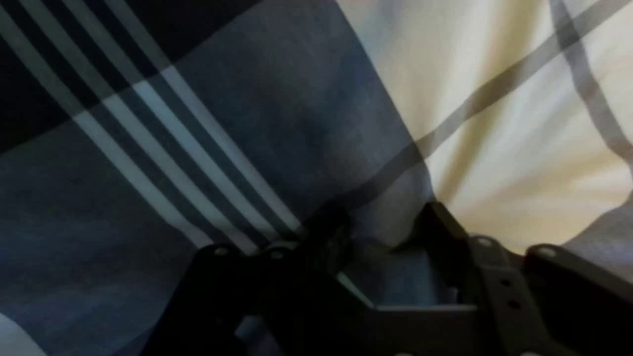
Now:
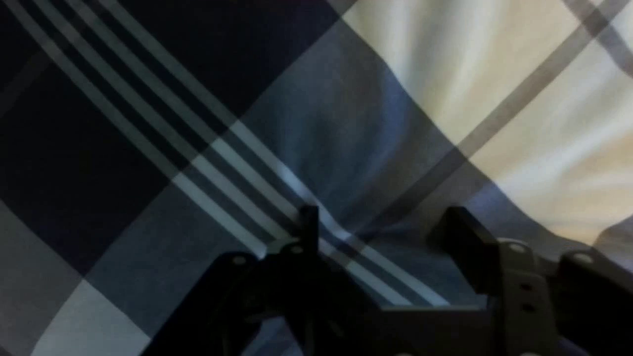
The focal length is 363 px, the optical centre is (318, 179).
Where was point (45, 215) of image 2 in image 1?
out of view
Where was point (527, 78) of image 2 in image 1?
[495, 81]
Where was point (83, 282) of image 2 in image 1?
out of view
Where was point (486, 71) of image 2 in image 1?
[457, 65]
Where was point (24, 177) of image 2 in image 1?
out of view
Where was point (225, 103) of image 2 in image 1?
[158, 40]
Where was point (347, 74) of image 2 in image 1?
[311, 36]
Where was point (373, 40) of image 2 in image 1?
[344, 4]
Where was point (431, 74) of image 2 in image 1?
[401, 57]
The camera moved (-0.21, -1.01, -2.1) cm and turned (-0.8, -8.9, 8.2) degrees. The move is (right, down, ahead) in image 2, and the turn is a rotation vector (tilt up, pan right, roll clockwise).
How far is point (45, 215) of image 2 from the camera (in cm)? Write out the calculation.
Same point in image 1: out of view, so can't triangulate
Depth by eye ~ 14.3 cm
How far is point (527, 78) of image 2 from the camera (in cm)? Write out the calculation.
Same point in image 1: (495, 81)
Lens distortion: small
Without the rotation = (495, 81) rotated by (0.8, 8.9, -8.2) degrees = (553, 35)
Parallax in y = 35 - 78 = -43 px
Pixels from centre = 35 - 179 = -144 px
Depth = (focal length * move down - pixels from centre * move ahead) / parallax = (363 * (-1.01) - (-144) * (-2.1)) / (-43) = (-366.63 - 302.4) / (-43) = -669.03 / (-43) = 15.6 cm
